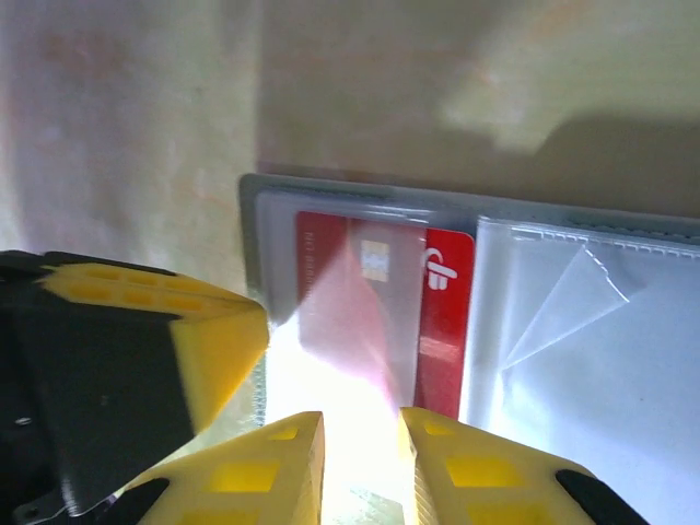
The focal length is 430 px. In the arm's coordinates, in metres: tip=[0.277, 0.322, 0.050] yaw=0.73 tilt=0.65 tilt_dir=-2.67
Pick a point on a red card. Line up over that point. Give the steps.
Red card: pixel (442, 317)
Spot straight below the gripper: (424, 372)
Offset right in the image: about 0.005 m
Offset up in the image: about 0.017 m
Image right, in the arm's axes = (cos(yaw), sin(yaw)) = (cos(0.73), sin(0.73)) = (0.745, 0.667)
Image up, in the arm's axes = (-sin(yaw), cos(yaw)) = (-0.667, 0.745)
Move = offset right * image right + offset up * image up = 0.005 * (0.745, 0.667) + 0.017 * (-0.667, 0.745) = (-0.008, 0.016) m
Target = tip + move = (0.277, 0.322) + (-0.008, 0.016) = (0.269, 0.338) m
Distance to move = sqrt((-0.008)^2 + 0.016^2) = 0.018 m
Lined up already (within 0.02 m)? 0.018 < 0.02, so yes
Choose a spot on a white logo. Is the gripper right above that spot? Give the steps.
White logo: pixel (438, 268)
Spot straight below the gripper: (424, 372)
Offset right in the image: about 0.003 m
Offset up in the image: about 0.029 m
Image right, in the arm's axes = (cos(yaw), sin(yaw)) = (cos(0.73), sin(0.73)) = (0.745, 0.667)
Image up, in the arm's axes = (-sin(yaw), cos(yaw)) = (-0.667, 0.745)
Move = offset right * image right + offset up * image up = 0.003 * (0.745, 0.667) + 0.029 * (-0.667, 0.745) = (-0.017, 0.024) m
Target = tip + move = (0.277, 0.322) + (-0.017, 0.024) = (0.260, 0.346) m
Distance to move = sqrt((-0.017)^2 + 0.024^2) = 0.029 m
Lined up (within 0.02 m)? 0.029 >= 0.02, so no
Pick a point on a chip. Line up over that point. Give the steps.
Chip: pixel (375, 260)
Spot straight below the gripper: (424, 372)
Offset right in the image: about -0.014 m
Offset up in the image: about 0.029 m
Image right, in the arm's axes = (cos(yaw), sin(yaw)) = (cos(0.73), sin(0.73)) = (0.745, 0.667)
Image up, in the arm's axes = (-sin(yaw), cos(yaw)) = (-0.667, 0.745)
Move = offset right * image right + offset up * image up = -0.014 * (0.745, 0.667) + 0.029 * (-0.667, 0.745) = (-0.030, 0.012) m
Target = tip + move = (0.277, 0.322) + (-0.030, 0.012) = (0.247, 0.334) m
Distance to move = sqrt((-0.030)^2 + 0.012^2) = 0.032 m
Lined up already (within 0.02 m)? 0.032 >= 0.02, so no
